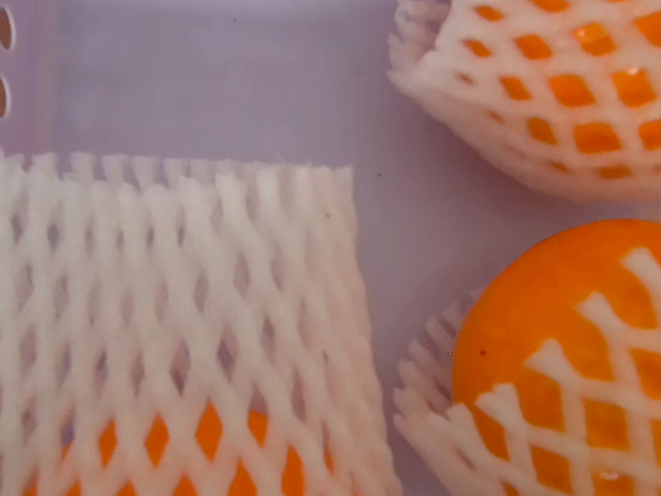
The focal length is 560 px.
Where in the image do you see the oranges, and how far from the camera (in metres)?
(575, 293), 0.104 metres

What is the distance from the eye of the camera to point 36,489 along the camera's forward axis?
70mm

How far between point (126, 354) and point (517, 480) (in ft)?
0.222

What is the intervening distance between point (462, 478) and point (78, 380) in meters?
0.070

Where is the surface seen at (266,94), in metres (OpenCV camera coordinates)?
(-0.017, -0.036, 0.143)

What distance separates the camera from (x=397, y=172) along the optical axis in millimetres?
145

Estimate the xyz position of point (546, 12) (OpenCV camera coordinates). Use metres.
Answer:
(0.035, -0.037, 0.104)

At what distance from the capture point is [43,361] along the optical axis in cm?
7.2

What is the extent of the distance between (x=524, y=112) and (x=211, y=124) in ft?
0.235

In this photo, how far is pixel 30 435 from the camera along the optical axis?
7.1 centimetres

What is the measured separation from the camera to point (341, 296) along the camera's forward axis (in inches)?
3.41

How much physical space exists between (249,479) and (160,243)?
1.29 inches

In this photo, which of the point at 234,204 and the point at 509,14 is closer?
the point at 234,204

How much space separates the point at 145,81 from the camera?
0.138 m

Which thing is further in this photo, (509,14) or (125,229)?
(509,14)

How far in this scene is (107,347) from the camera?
0.241ft

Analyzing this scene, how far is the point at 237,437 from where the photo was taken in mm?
74

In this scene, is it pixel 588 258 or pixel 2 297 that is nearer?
pixel 2 297
